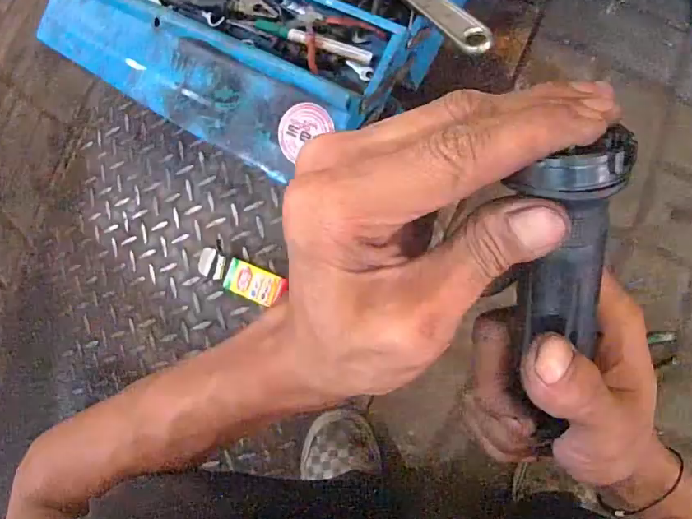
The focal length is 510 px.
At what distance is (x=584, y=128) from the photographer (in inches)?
5.12

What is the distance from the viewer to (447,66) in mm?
621

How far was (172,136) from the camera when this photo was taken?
70.6cm

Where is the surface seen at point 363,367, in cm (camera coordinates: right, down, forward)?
(0.5, 3.7, 17.1)

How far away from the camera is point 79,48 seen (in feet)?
1.880

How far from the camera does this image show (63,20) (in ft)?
1.889

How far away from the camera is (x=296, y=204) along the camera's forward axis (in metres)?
0.151

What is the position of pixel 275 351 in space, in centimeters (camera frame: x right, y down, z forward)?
(-2.9, 3.8, 20.6)

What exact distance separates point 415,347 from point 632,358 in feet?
0.341

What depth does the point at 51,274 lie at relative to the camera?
2.412 ft

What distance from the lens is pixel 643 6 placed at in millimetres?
561

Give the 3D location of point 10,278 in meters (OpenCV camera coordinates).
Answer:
(-0.594, 0.059, 0.757)

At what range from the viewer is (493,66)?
60.4 centimetres
